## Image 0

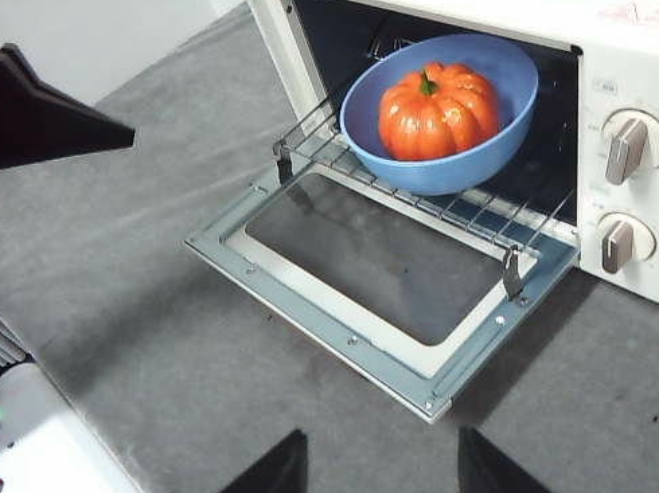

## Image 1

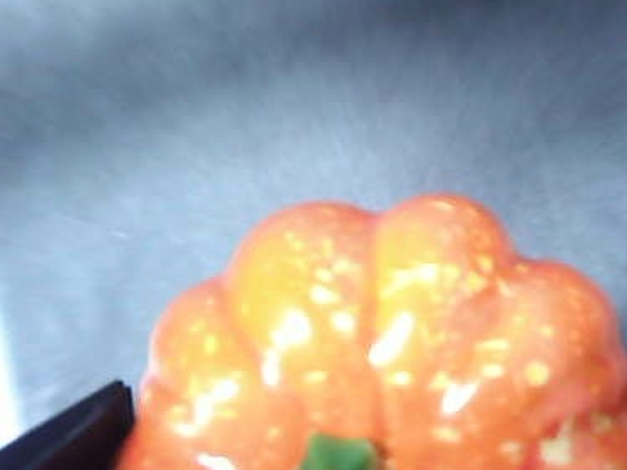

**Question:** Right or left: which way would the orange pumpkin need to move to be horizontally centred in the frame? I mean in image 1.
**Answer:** left

